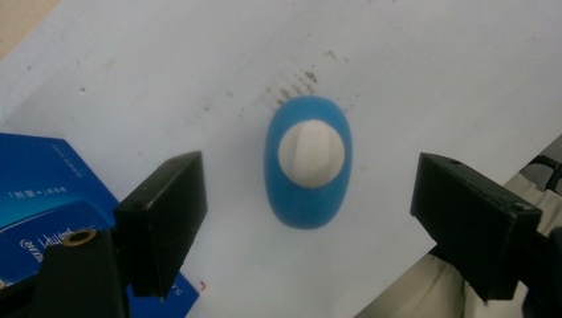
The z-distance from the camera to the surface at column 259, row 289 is 0.333 metres.
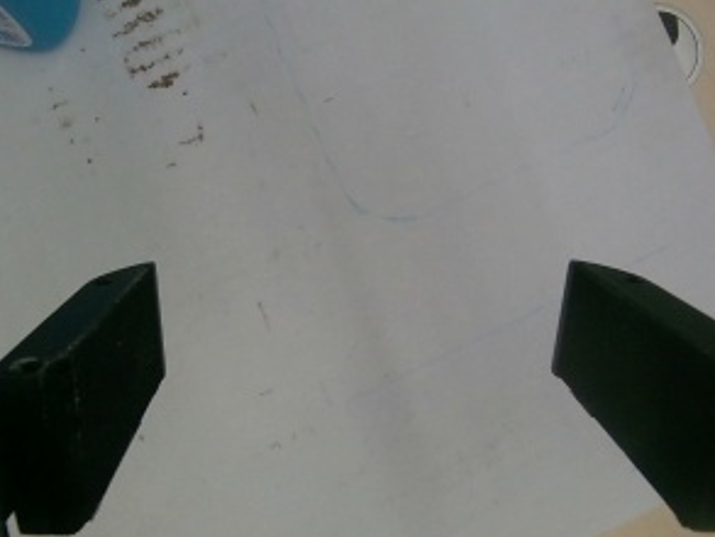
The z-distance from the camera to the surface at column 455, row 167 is 0.283 metres.
